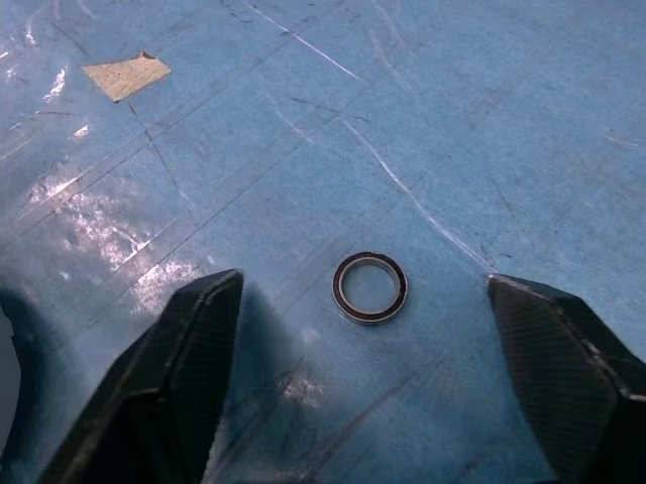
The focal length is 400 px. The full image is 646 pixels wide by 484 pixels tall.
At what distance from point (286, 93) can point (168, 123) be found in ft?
0.144

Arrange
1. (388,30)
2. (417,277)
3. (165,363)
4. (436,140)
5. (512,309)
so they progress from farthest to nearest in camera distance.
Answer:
1. (388,30)
2. (436,140)
3. (417,277)
4. (512,309)
5. (165,363)

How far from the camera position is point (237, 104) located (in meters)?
0.143

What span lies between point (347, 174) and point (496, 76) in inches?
2.75

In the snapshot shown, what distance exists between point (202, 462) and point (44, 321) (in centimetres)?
6.9

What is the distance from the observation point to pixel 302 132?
0.136m

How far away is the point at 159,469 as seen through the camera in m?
0.063

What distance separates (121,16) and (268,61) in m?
0.075

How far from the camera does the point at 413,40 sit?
0.154m

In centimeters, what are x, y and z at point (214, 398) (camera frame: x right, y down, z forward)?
(-2.0, 3.1, 7.7)

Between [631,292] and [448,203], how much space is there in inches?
2.07

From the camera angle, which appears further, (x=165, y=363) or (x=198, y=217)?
(x=198, y=217)

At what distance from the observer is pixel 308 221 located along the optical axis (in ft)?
0.392

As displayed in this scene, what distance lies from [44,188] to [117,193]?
0.026m

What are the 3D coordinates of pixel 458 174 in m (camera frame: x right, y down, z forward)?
(0.045, -0.021, 0.124)

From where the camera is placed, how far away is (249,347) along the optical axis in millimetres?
103

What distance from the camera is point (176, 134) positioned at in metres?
0.138

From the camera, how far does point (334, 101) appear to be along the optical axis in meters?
0.142

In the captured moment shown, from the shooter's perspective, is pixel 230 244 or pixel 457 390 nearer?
pixel 457 390

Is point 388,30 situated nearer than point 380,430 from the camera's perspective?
No

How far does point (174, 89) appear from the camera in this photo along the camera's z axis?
0.148 metres

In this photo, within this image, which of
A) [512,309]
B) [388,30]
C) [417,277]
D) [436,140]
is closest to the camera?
[512,309]

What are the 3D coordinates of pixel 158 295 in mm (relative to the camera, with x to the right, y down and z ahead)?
(-44, 15, 111)
